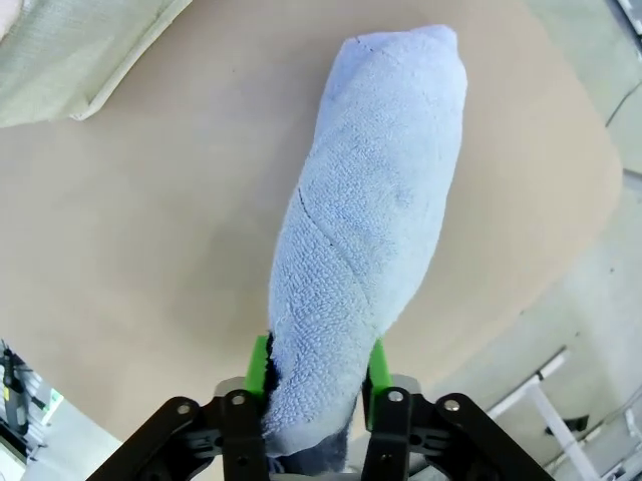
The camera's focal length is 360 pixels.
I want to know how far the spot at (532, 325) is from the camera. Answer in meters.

It's 1.394 m away.

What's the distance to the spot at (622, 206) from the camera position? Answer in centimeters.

121.9 cm or so.

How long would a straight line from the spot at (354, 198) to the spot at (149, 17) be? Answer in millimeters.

I get 183 mm.

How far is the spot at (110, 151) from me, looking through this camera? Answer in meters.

Looks like 0.239 m.

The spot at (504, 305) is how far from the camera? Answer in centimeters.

Estimated at 29.1 cm.

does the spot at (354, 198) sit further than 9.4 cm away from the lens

Yes

